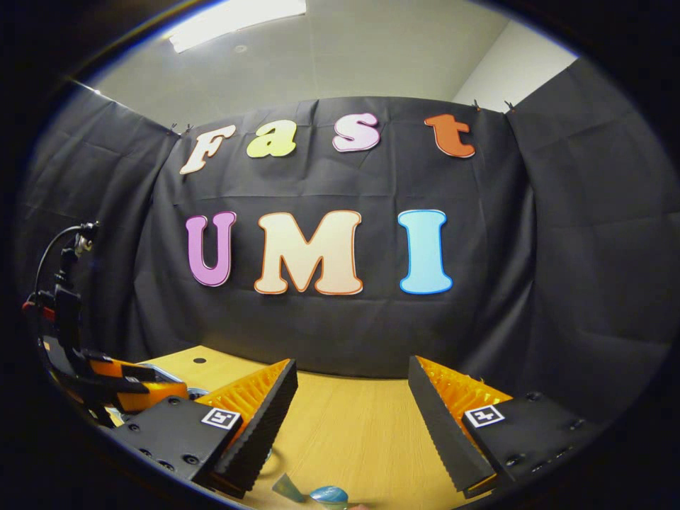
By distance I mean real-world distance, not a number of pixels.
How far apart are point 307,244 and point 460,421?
2.360 feet

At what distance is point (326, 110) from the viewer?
85.0cm

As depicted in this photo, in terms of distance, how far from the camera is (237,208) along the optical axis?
0.80 m

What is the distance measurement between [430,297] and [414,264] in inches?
5.18

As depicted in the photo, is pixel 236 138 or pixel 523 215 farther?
pixel 236 138

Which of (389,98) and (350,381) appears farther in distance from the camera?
(389,98)

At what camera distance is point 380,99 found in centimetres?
82.0

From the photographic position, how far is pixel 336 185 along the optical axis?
778 millimetres

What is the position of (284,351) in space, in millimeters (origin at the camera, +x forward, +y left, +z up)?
(725, 203, -388)

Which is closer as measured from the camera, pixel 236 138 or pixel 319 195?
pixel 319 195

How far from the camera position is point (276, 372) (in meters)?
0.13

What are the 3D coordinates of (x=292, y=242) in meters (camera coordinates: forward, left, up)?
(0.757, 0.163, 0.048)

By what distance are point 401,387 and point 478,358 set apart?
333 mm

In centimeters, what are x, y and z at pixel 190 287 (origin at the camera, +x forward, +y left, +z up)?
(79.3, 62.7, -14.6)

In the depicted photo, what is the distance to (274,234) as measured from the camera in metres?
0.77

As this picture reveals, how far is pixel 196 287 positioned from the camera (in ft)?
2.58

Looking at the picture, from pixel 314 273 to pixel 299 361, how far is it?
36.5cm

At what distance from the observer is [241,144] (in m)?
0.87

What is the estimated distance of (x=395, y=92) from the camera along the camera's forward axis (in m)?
1.68

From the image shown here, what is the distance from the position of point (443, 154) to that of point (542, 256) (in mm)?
582

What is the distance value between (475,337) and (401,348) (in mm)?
277
